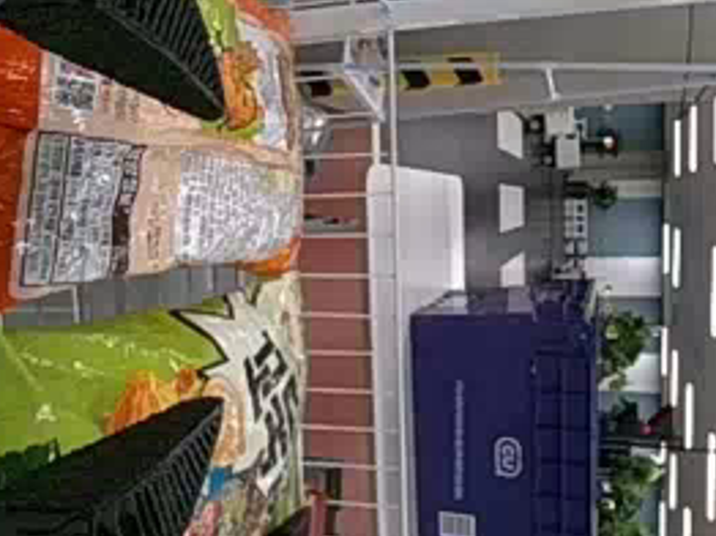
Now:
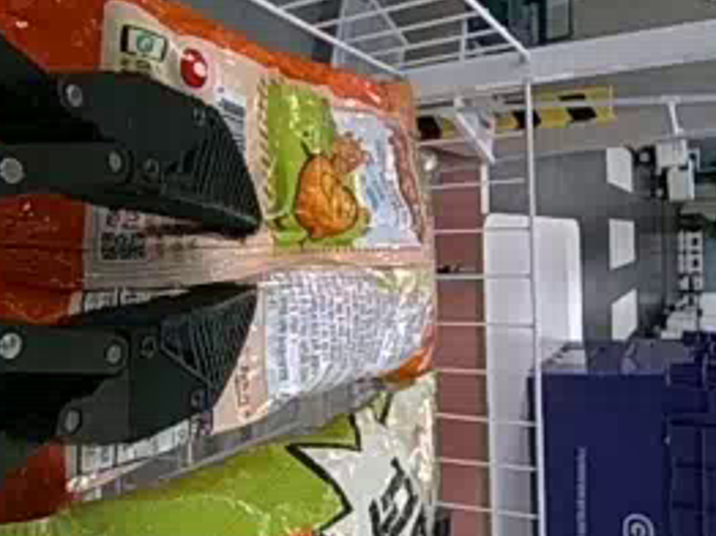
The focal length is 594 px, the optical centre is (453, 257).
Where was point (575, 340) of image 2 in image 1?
[457, 288]
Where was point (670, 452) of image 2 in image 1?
[536, 380]
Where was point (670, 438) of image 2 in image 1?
[536, 368]
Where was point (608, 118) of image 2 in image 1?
[493, 83]
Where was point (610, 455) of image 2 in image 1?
[484, 386]
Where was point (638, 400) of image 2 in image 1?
[508, 336]
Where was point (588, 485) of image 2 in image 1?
[465, 414]
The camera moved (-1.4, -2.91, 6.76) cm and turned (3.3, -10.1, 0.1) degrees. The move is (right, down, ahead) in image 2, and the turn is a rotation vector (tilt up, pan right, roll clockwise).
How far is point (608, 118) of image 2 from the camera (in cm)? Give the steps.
Match in image 1: (493, 83)
Lens distortion: small
With the camera's turn undone = (493, 83) rotated by (-3.3, 10.1, -0.1) degrees = (599, 115)
Shift in x = 599 - 608 = -9 px, too small to triangulate
Depth: about 188.7 cm
